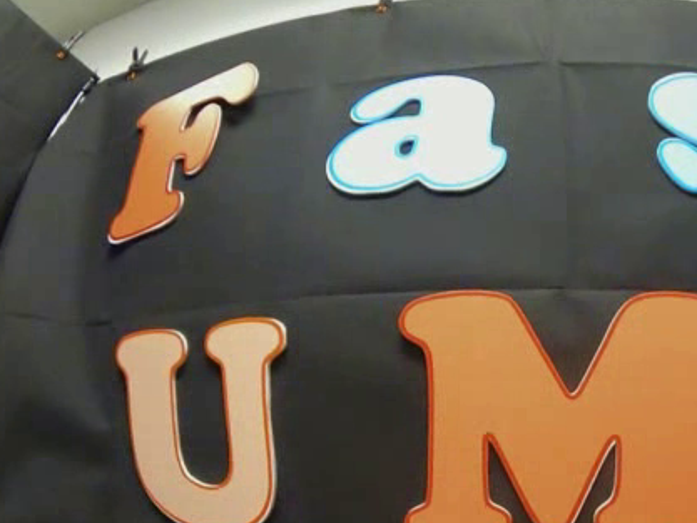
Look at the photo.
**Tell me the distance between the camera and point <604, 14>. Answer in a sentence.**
From where the picture was taken, point <604, 14> is about 0.713 m away.

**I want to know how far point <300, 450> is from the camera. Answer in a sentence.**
The camera's distance to point <300, 450> comes out to 0.605 m.

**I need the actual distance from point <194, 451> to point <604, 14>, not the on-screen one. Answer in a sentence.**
A string stretched from point <194, 451> to point <604, 14> would measure 0.938 m.

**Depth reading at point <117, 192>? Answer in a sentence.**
In camera coordinates, point <117, 192> has a depth of 0.884 m.

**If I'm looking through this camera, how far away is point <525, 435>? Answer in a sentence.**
From the viewpoint of this photo, point <525, 435> is 0.512 m away.

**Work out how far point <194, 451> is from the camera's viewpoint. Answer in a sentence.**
Point <194, 451> has a depth from the camera of 0.669 m.

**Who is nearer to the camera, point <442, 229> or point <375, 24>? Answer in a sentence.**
Checking point <442, 229> against point <375, 24>, the one with less depth is point <442, 229>.

